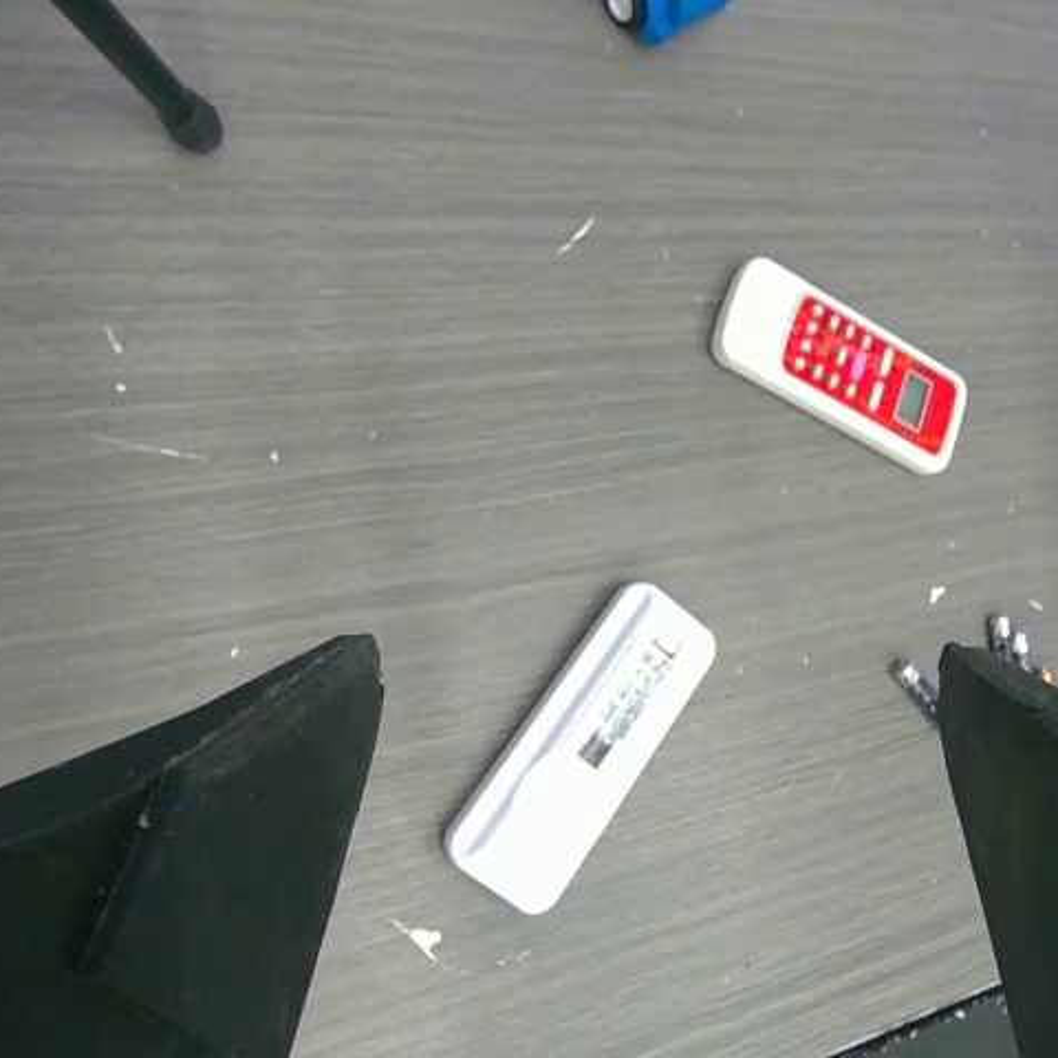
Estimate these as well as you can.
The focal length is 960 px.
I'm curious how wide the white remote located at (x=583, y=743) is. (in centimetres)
4.9 cm
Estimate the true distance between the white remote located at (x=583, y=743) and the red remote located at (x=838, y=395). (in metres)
0.199 m
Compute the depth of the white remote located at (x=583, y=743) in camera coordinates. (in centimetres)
36.6 cm
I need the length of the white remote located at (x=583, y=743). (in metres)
0.132 m
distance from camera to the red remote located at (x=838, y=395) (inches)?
17.5 in
